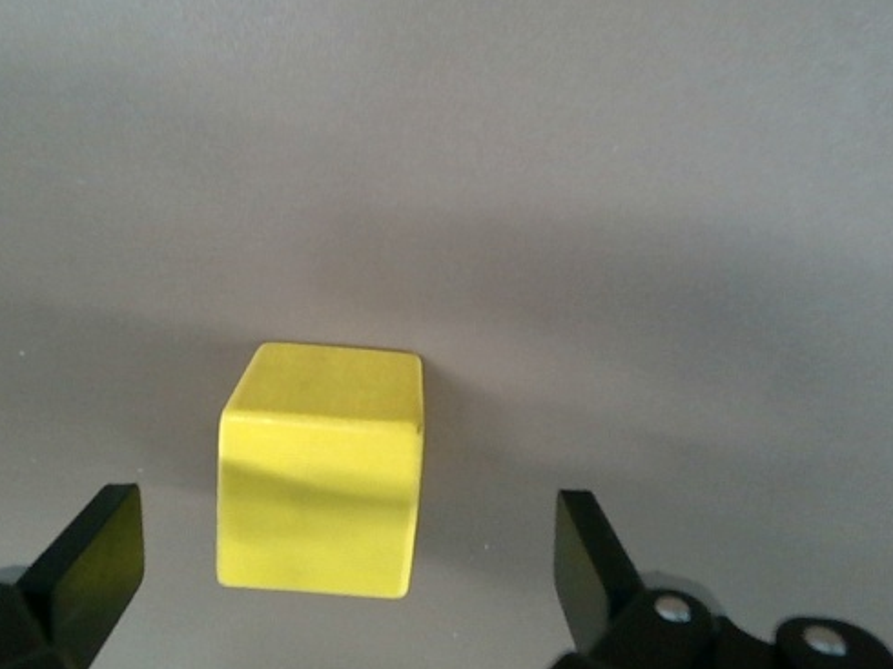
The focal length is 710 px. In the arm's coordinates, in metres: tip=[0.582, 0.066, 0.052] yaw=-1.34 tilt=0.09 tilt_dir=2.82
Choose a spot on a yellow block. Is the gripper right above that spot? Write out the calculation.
Yellow block: pixel (321, 494)
Spot straight below the gripper: (359, 488)
Error right in the picture: about -0.009 m
Error up in the picture: about -0.002 m
Picture right, in the arm's axes = (cos(yaw), sin(yaw)) = (cos(-1.34), sin(-1.34)) = (0.229, -0.973)
Picture up, in the arm's axes = (-sin(yaw), cos(yaw)) = (0.973, 0.229)
Move = error right * picture right + error up * picture up = -0.009 * (0.229, -0.973) + (-0.002) * (0.973, 0.229) = (-0.004, 0.008) m
New position = tip + move = (0.582, 0.066) + (-0.004, 0.008) = (0.578, 0.074) m
Length of the move = sqrt((-0.004)^2 + 0.008^2) = 0.009 m
Lined up (within 0.02 m)? 0.009 < 0.02, so yes
